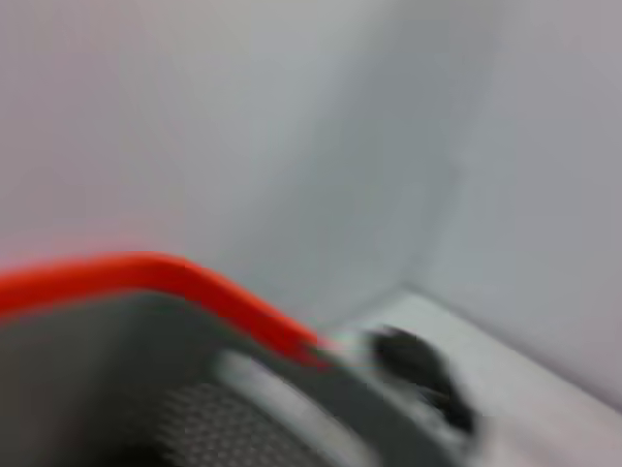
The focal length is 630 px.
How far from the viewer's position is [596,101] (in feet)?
2.557

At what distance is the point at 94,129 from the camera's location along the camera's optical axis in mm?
373

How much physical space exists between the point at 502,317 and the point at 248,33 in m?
0.617

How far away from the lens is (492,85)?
83.2 centimetres

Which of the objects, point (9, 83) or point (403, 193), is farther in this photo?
point (403, 193)

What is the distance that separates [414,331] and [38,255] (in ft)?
1.895

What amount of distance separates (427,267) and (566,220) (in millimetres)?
207

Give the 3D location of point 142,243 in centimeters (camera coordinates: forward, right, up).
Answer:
(44.9, -12.0, -0.7)

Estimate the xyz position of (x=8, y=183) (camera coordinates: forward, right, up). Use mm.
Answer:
(342, -162, 27)

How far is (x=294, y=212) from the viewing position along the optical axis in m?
0.615

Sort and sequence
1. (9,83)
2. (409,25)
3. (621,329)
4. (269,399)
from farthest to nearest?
(621,329)
(409,25)
(269,399)
(9,83)

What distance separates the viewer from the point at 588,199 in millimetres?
812

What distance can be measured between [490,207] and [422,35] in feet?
0.976

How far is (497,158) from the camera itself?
85.2 centimetres

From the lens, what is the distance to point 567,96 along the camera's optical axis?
2.602ft

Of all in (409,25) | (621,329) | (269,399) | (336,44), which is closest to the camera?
(269,399)

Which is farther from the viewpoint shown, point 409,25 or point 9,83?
point 409,25

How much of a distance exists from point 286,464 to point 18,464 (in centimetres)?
18.3

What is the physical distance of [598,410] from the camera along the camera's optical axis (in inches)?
32.90

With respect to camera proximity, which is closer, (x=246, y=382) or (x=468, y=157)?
(x=246, y=382)

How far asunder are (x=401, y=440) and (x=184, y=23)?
280mm

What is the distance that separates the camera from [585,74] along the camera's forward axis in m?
0.778

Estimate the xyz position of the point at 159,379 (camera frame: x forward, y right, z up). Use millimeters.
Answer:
(432, -104, -100)
